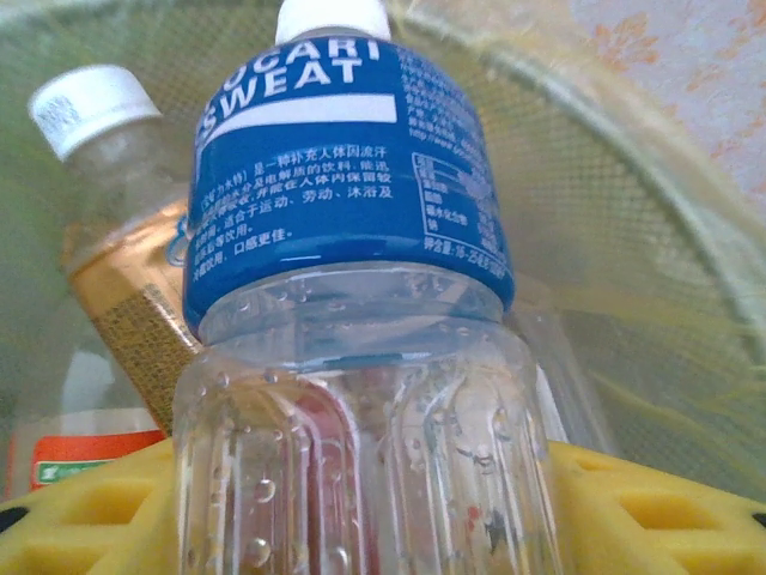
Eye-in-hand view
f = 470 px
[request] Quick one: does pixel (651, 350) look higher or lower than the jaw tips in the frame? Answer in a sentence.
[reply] In the frame, pixel (651, 350) appears higher than the jaw tips.
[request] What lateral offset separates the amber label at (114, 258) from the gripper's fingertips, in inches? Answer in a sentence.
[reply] Compared with the fingertips, the amber label at (114, 258) sits off to the side by 2.8 inches to the left.
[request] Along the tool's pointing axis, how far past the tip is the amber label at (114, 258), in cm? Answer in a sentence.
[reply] The forward distance from the fingertips along the gripper's pointing direction to the amber label at (114, 258) is 4.1 centimeters.
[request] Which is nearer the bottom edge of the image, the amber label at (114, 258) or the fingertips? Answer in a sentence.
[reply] The fingertips are nearer the bottom of the image than the amber label at (114, 258).
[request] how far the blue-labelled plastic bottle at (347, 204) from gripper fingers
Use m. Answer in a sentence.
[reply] The straight-line distance between the gripper tips and the blue-labelled plastic bottle at (347, 204) is 0.054 meters.
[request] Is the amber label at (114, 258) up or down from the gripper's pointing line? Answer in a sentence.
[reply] In the gripper's frame, pointing straight at the amber label at (114, 258) requires the gripper to move up.
